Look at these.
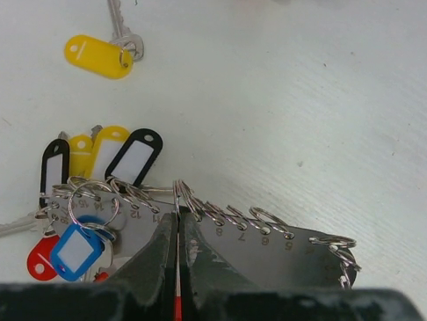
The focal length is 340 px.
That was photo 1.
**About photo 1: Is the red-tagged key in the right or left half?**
left

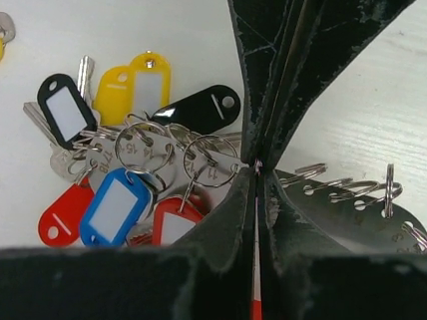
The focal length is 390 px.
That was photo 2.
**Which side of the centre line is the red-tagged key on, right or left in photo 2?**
left

